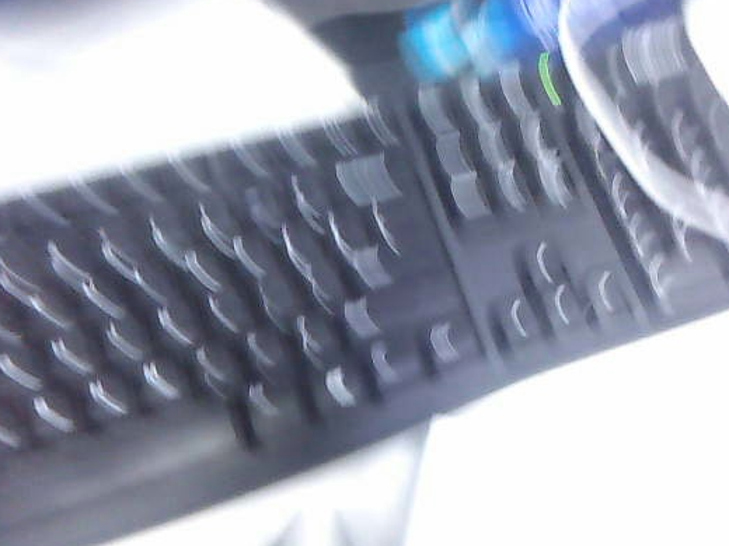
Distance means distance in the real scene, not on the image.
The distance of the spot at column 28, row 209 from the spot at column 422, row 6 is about 20.7 centimeters.
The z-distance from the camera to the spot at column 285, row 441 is 23.2 centimeters.
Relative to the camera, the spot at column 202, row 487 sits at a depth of 22.9 centimeters.
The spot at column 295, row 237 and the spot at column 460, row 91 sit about 9.8 centimeters from each other.
